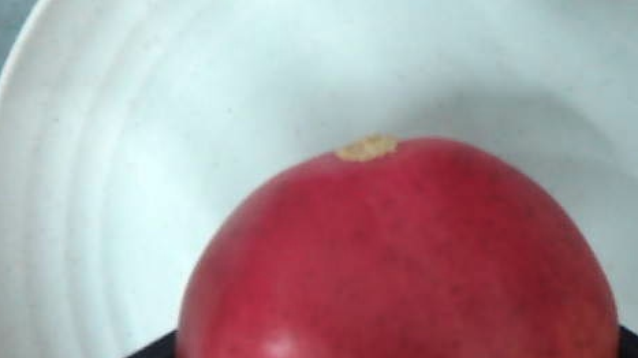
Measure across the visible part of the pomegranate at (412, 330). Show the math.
Real span: about 7.0 cm
Endpoints: (179, 330), (616, 330)
Span in pixels = 616 - 179 = 437 px
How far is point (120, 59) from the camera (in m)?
0.157
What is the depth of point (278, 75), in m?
0.157
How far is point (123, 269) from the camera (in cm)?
16.7
